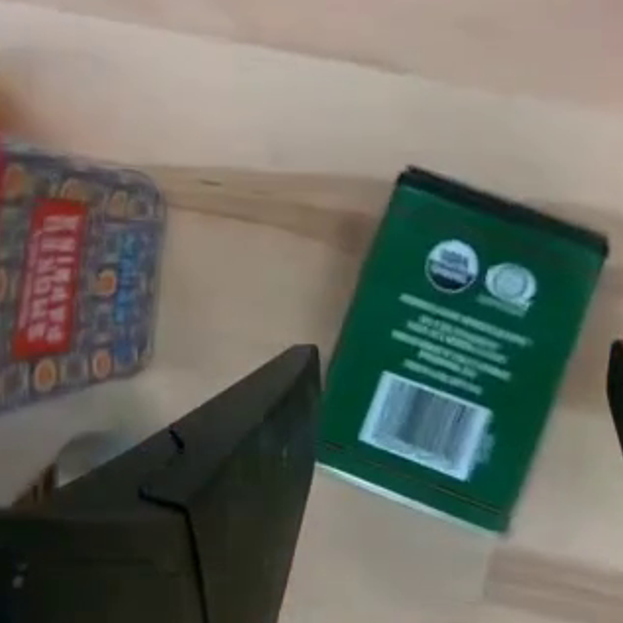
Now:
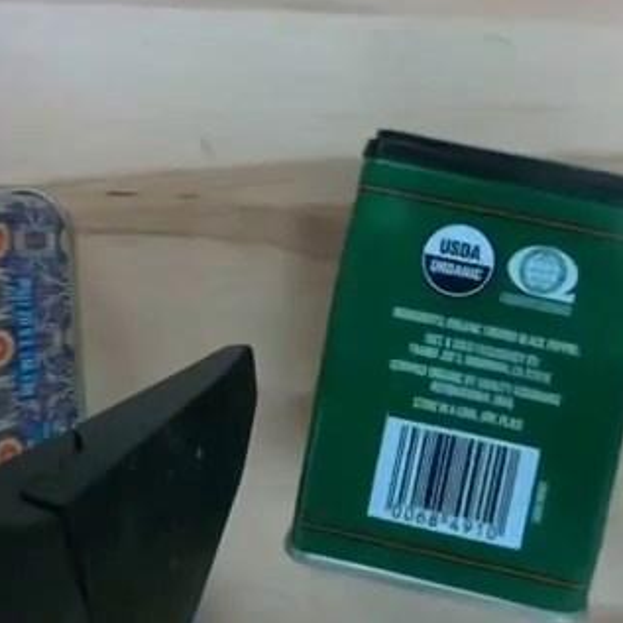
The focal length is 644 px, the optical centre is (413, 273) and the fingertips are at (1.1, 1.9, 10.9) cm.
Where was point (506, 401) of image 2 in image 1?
[471, 372]
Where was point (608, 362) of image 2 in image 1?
[548, 354]
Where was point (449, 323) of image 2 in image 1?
[438, 310]
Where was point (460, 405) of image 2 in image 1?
[438, 370]
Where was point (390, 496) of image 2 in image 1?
[377, 428]
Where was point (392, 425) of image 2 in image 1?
[386, 377]
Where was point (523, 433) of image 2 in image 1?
[480, 397]
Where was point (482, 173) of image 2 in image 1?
[478, 207]
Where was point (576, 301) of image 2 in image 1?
[531, 307]
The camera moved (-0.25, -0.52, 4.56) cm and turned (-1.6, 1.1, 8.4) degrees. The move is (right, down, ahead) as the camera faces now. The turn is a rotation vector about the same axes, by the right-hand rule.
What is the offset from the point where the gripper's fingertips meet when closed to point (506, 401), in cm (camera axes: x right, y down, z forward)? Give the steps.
Match in image 1: (471, 372)
Lens distortion: small
Corrected for the turn = (471, 372) rotated by (1.6, -1.1, -8.4) degrees = (471, 345)
Shift in y = 345 - 401 = -56 px
Pixels from centre = 345 - 273 = 72 px
Depth = (focal length * move down - pixels from centre * move ahead) / shift = (644 * (-0.52) - 72 * 4.56) / (-56) = (-334.88 - 328.32) / (-56) = -663.2 / (-56) = 11.8 cm
Right of the camera = (x - centre x) * depth / focal length = (506 - 413) * 11.8 / 644 = 1.7 cm
Down from the camera = (y - centre y) * depth / focal length = (401 - 273) * 11.8 / 644 = 2.3 cm
From the fingertips = (right, down, depth) - fingertips = (1.7, 2.3, 11.8) - (1.1, 1.9, 10.9) = (0.6, 0.4, 0.9) cm
Between the fingers? maybe
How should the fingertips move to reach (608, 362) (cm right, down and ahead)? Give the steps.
Match in image 1: (548, 354)
Lens distortion: small
Corrected for the turn = (548, 354) rotated by (1.6, -1.1, -8.4) degrees = (544, 316)
Shift in x = 544 - 608 = -64 px
Pixels from centre = 544 - 413 = 131 px
Depth = (focal length * move right - pixels from centre * move ahead) / shift = (644 * (-0.25) - 131 * 4.56) / (-64) = (-161 - 597.36) / (-64) = -758.36 / (-64) = 11.8 cm
Right of the camera = (x - centre x) * depth / focal length = (608 - 413) * 11.8 / 644 = 3.6 cm
Down from the camera = (y - centre y) * depth / focal length = (362 - 273) * 11.8 / 644 = 1.6 cm
From the fingertips = (right, down, depth) - fingertips = (3.6, 1.6, 11.8) - (1.1, 1.9, 10.9) = (2.5, -0.3, 0.9) cm
Between the fingers? maybe
